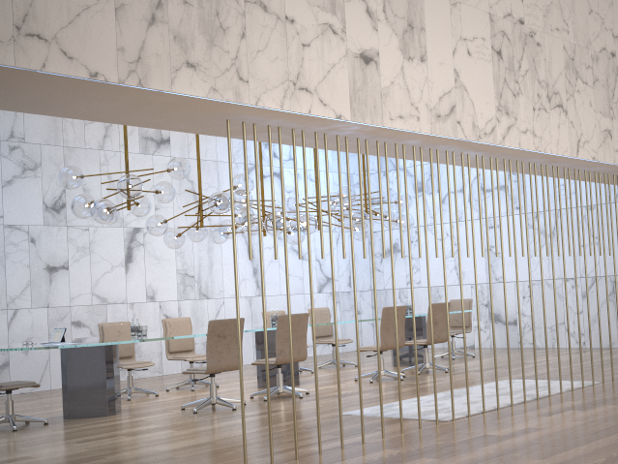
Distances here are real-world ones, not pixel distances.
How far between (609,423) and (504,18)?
3922 millimetres

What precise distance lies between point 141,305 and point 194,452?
789cm

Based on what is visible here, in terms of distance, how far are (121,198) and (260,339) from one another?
4256mm

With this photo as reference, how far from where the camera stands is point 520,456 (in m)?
5.77

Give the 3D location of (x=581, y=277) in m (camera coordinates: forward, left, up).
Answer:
(14.86, -4.82, -0.80)

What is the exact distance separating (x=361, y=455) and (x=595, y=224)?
981 cm

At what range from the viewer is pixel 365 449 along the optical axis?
254 inches

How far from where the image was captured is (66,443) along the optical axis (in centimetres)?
781

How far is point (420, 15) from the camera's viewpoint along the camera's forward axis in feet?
23.9

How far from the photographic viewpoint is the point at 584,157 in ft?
29.9

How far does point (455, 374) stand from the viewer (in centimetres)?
1170

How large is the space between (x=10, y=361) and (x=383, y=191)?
27.9ft

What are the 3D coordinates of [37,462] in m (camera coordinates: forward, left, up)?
(6.89, 2.14, -1.82)

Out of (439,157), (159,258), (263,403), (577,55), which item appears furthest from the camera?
(159,258)

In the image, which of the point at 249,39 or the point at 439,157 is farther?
the point at 439,157

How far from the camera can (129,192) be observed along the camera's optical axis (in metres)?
9.69

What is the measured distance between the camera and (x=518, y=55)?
8359 mm

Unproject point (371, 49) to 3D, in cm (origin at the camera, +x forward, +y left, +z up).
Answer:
(682, -50, 144)

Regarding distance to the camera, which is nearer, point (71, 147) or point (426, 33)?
point (426, 33)

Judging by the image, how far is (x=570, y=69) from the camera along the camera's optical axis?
906 centimetres

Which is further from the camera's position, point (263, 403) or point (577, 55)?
point (263, 403)

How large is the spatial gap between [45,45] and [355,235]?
319 inches

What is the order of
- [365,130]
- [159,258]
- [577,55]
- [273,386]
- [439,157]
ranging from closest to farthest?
[365,130]
[439,157]
[577,55]
[273,386]
[159,258]
